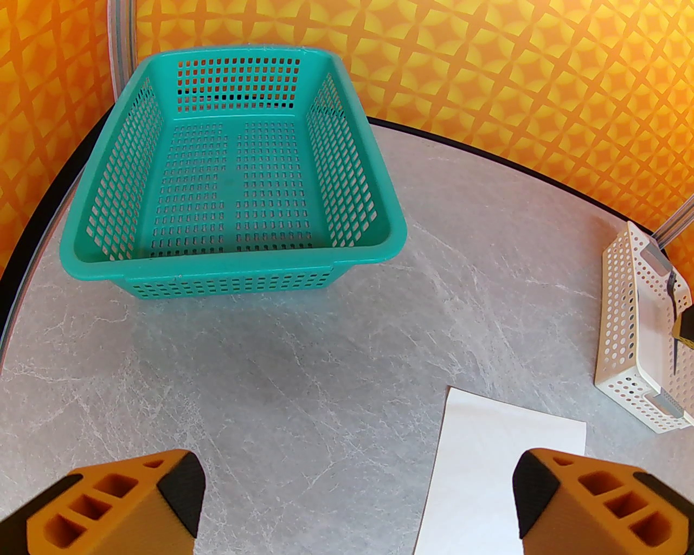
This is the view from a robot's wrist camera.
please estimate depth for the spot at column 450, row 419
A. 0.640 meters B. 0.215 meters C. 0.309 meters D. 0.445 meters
C.
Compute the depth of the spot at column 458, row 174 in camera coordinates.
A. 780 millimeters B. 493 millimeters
B.
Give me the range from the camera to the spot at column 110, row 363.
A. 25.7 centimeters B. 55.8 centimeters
A.
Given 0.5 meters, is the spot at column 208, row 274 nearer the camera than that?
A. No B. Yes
B.
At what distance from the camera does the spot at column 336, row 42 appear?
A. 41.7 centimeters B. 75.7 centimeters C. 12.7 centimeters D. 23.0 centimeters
A.
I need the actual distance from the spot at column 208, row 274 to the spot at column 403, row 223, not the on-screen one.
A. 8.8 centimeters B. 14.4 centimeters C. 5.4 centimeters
B.
